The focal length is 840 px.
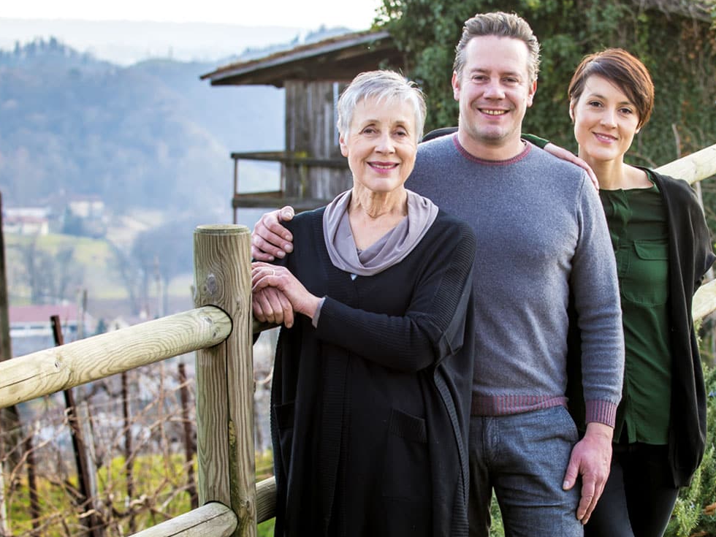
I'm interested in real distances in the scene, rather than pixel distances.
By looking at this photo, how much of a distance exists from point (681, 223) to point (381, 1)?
10386 mm

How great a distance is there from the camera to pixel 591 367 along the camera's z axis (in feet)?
7.47

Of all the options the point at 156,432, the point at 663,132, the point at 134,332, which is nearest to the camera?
the point at 134,332

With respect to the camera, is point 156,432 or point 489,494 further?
point 156,432

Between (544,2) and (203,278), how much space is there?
9763 millimetres

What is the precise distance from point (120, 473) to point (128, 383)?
80cm

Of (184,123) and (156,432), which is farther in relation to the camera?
(184,123)

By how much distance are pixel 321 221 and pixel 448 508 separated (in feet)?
2.52

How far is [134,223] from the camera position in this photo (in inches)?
2380

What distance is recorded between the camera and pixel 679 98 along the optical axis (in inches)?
434

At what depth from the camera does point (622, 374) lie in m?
2.31

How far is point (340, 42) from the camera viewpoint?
43.0ft

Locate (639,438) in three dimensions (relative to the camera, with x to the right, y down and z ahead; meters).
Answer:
(0.82, 0.49, 2.44)

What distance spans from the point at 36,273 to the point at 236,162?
3864cm

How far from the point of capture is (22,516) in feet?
31.7

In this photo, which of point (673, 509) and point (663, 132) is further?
point (663, 132)

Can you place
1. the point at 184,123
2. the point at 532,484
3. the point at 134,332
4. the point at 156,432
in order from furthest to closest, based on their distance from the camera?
the point at 184,123 → the point at 156,432 → the point at 532,484 → the point at 134,332

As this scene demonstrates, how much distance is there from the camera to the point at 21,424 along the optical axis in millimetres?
7011

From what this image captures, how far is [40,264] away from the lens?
50.5 m

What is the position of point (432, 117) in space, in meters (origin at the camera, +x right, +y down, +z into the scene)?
(1.03, -2.09, 11.59)

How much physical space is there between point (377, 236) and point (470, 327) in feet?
1.07

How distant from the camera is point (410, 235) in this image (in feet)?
6.58

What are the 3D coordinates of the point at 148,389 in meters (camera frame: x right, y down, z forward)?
(-1.69, 0.97, 6.75)
